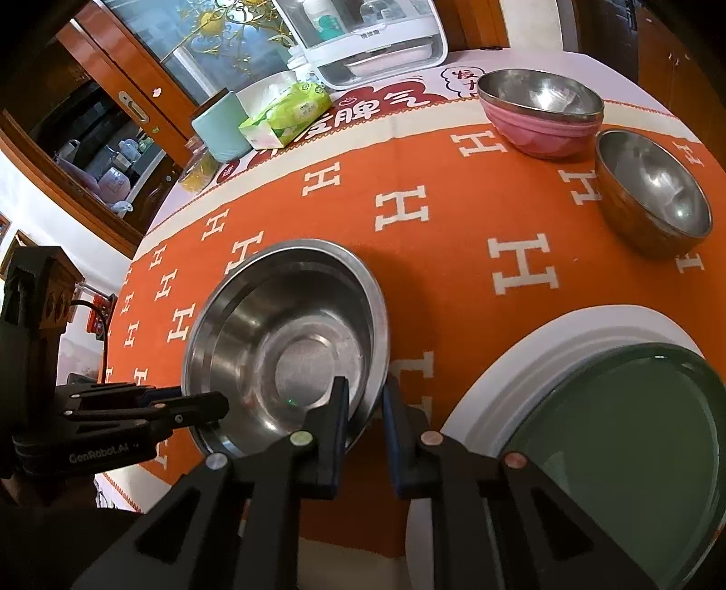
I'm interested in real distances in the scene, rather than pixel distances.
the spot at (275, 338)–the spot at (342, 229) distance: 4.3 in
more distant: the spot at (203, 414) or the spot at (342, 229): The spot at (342, 229)
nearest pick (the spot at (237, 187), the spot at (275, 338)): The spot at (275, 338)
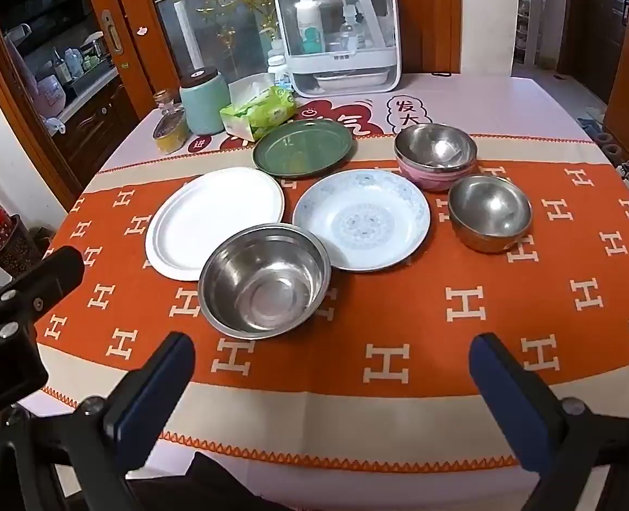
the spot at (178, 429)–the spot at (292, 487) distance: 5.6 in
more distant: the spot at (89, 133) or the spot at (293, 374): The spot at (89, 133)
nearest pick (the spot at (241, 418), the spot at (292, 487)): The spot at (292, 487)
